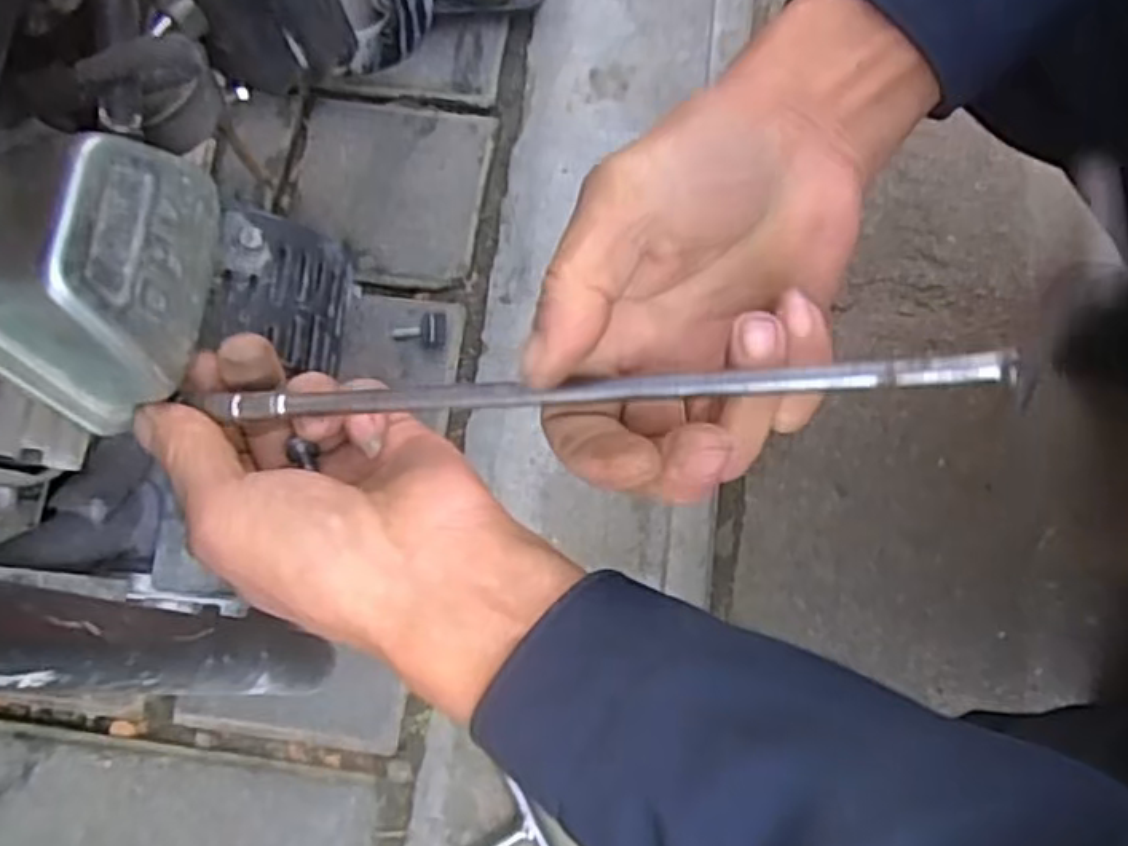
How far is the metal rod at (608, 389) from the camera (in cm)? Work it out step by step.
Endpoints: (194, 405), (1022, 368)
Actual span ≈ 26.1 cm
Apparent span = √((1022 - 194)² + (405 - 368)²) = 829 px
Focal length ≈ 950 px
Depth = focal length × actual span / apparent span = 950 × 26.1 / 829 = 29.9 cm
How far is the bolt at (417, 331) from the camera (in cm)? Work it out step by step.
Endpoints: (390, 331), (447, 331)
Actual span ≈ 3.2 cm
Apparent span = 447 - 390 = 57 px
Depth = focal length × actual span / apparent span = 950 × 3.2 / 57 = 53.3 cm
